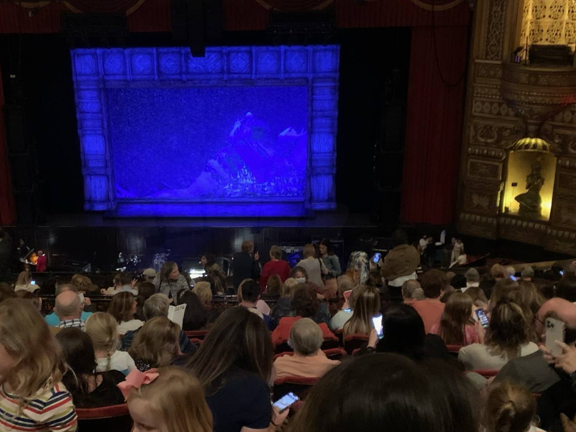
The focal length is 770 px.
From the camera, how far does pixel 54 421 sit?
235 cm

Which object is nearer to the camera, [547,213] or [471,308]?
[471,308]

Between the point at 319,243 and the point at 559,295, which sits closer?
the point at 559,295

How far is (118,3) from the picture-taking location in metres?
10.9

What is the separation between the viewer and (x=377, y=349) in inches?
134

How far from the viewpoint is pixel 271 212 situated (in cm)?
1273

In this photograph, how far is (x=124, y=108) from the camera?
1265 centimetres

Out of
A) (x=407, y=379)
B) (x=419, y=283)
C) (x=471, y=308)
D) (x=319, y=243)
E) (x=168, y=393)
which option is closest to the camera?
(x=407, y=379)

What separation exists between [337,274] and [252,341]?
639 cm

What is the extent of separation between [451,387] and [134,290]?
19.3 ft

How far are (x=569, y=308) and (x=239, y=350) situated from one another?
1496mm

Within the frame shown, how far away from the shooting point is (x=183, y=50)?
12125 mm

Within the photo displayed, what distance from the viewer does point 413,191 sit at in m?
12.1

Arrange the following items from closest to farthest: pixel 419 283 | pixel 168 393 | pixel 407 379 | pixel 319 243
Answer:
pixel 407 379 < pixel 168 393 < pixel 419 283 < pixel 319 243

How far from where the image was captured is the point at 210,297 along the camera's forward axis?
623cm

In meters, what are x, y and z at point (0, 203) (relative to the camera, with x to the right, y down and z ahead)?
(-4.61, -0.20, 12.08)

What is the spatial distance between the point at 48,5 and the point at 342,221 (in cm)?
552

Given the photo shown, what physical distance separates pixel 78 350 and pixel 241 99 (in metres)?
9.61

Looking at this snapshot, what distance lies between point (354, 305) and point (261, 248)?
689cm

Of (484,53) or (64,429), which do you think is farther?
(484,53)

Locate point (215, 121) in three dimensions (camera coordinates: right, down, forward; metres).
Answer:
(-1.20, -1.55, 12.69)

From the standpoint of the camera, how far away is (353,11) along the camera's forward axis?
10975mm

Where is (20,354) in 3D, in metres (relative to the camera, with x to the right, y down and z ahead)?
(-0.84, 0.43, 2.34)
